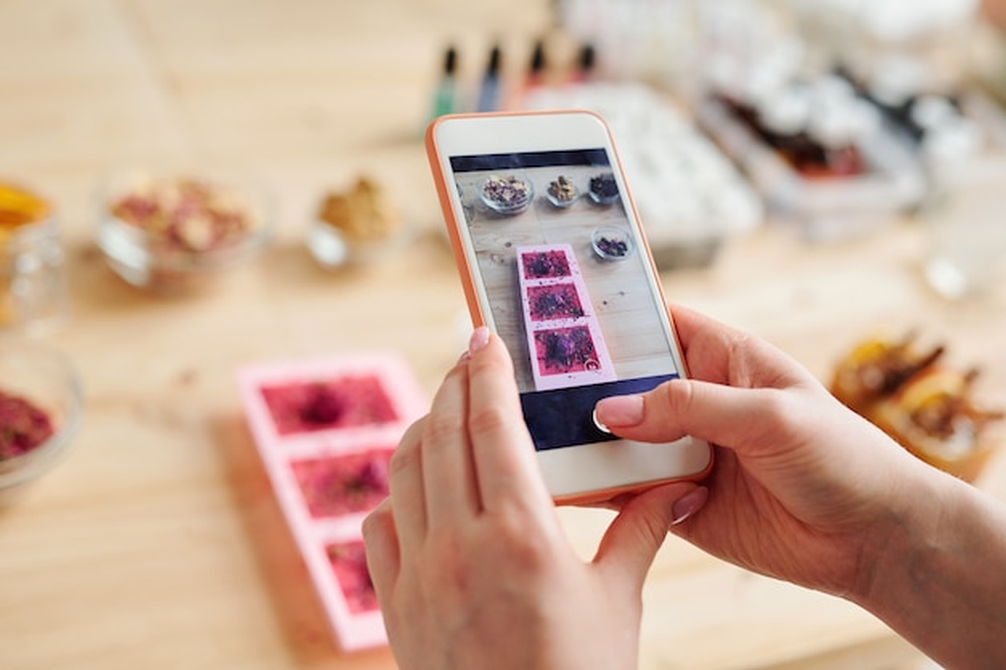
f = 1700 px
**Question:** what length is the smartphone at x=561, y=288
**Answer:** Approximately 6.4 inches

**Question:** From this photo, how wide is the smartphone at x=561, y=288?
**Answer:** Approximately 3.0 inches

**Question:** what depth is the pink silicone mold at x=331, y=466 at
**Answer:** Approximately 32.9 inches

